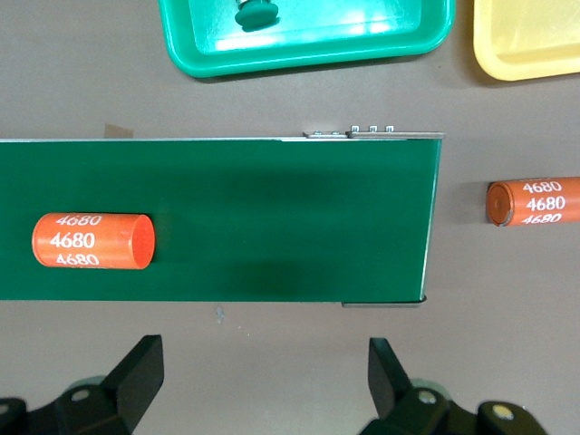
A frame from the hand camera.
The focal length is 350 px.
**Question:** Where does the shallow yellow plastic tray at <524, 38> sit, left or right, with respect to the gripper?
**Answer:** Right

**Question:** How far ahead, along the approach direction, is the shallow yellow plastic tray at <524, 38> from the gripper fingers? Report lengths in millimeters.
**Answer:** 181 mm

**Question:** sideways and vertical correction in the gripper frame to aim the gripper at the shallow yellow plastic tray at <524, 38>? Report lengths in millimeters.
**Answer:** Right 227 mm, then up 207 mm

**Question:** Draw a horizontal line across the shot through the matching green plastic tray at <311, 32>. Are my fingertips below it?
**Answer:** Yes

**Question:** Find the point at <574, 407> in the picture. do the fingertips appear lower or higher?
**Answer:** Higher

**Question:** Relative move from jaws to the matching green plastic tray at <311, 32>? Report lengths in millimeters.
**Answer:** Right 30 mm, then up 213 mm, then forward 186 mm

